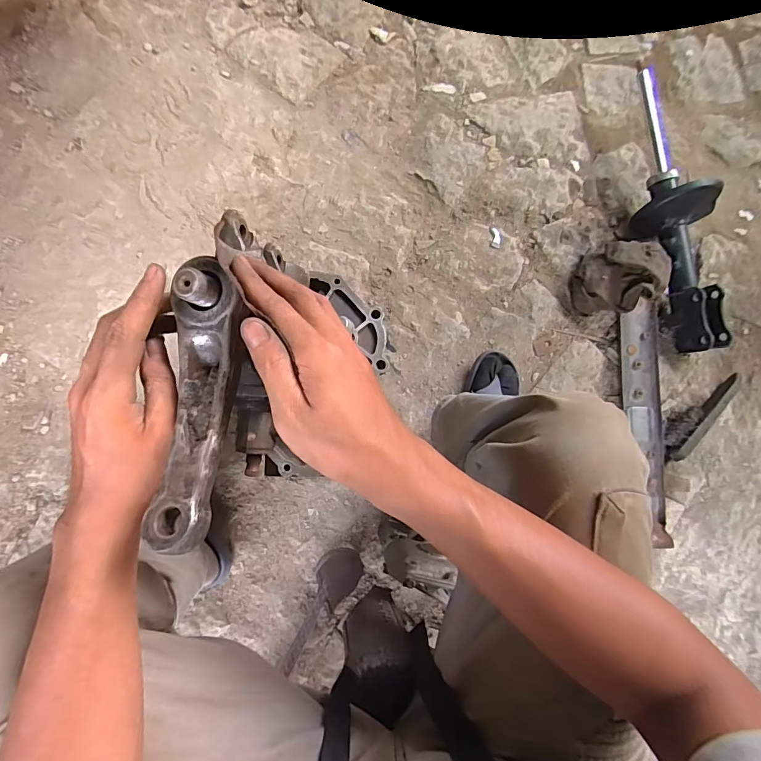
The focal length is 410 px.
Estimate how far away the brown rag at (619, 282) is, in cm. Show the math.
Opposite edges: (569, 278), (669, 278)
Physical span ≈ 20.0 cm
Span in the image = 669 - 569 = 100 px
Distance from the camera = focal length × physical span / span in the image = 410 × 20.0 / 100 = 82.0 cm
